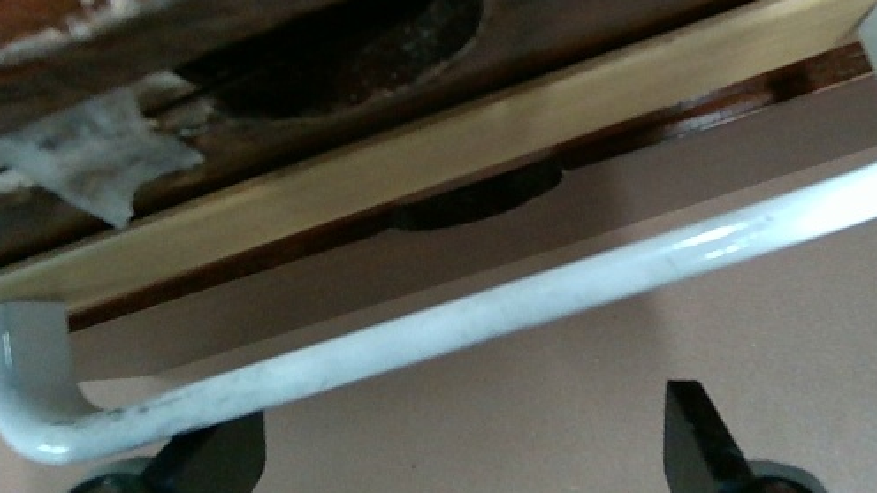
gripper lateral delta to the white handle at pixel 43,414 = 67 millimeters left.
